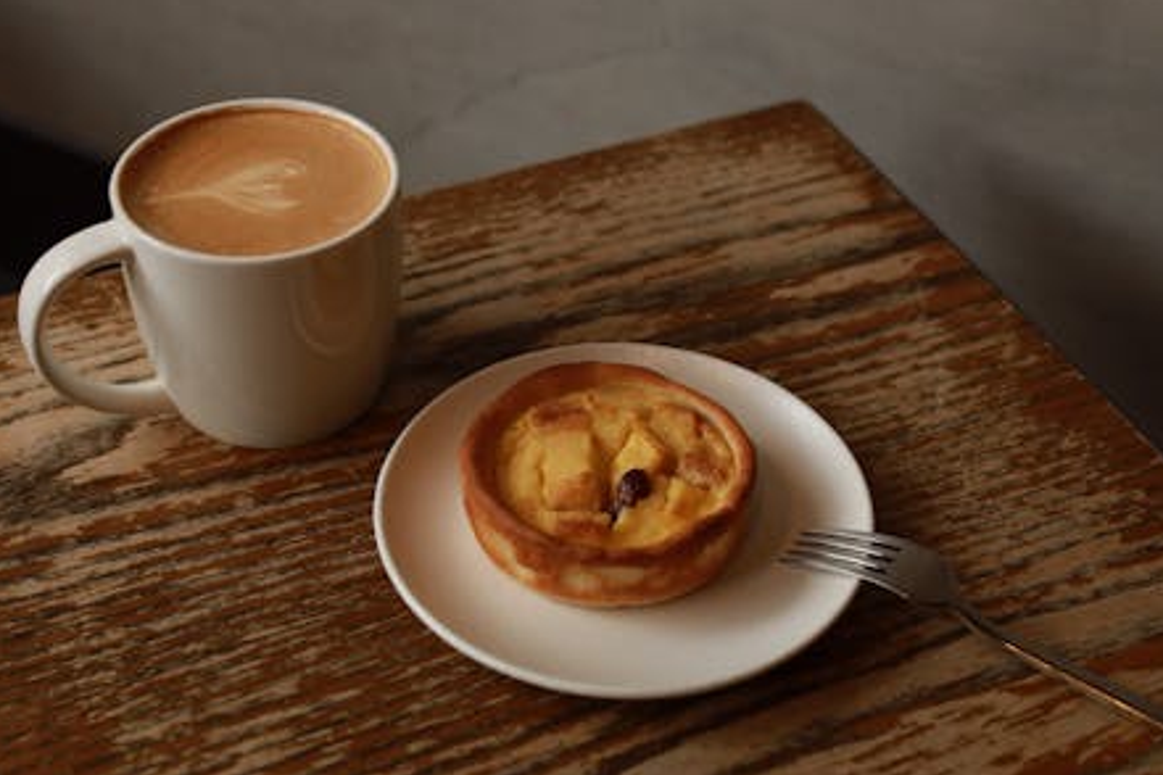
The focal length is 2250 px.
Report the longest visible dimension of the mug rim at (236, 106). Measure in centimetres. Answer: 9.6 cm.
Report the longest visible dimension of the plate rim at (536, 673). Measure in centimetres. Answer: 14.0 cm.
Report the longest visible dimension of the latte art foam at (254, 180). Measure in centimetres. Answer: 8.5 cm.
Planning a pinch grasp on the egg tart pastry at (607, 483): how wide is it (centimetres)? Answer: 8.4 cm.
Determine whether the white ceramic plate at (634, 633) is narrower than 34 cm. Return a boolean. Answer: True
